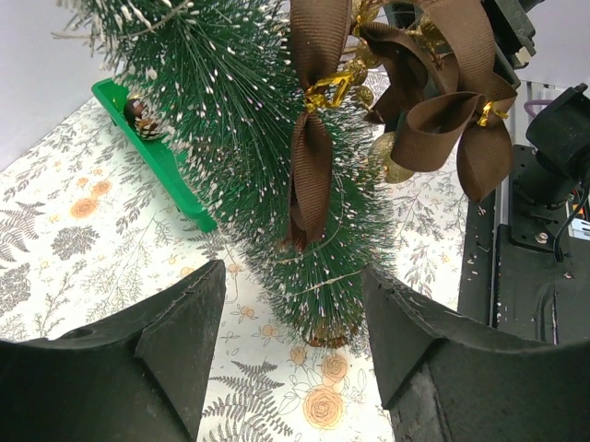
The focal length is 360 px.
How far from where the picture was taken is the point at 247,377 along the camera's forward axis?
37.2cm

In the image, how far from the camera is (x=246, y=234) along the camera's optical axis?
0.178m

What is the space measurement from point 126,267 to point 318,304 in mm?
311

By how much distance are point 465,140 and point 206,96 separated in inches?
4.71

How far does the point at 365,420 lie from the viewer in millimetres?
345

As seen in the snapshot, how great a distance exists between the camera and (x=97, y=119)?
2.120 ft

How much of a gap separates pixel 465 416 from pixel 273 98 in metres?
0.104

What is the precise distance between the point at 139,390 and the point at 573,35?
0.828 m

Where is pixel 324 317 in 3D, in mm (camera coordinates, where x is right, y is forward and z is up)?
(21, 268, -69)

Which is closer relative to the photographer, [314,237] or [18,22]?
[314,237]

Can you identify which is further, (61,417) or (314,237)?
(314,237)

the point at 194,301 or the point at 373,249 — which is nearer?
the point at 194,301

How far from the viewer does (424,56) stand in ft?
0.469

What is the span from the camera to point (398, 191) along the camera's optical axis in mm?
525

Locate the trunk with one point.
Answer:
(326,340)

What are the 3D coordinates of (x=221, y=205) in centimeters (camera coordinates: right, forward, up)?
(-3.4, 16.4, 0.8)

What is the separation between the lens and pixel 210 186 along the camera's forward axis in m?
0.155

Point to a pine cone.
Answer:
(143, 120)

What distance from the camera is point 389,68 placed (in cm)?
14.8
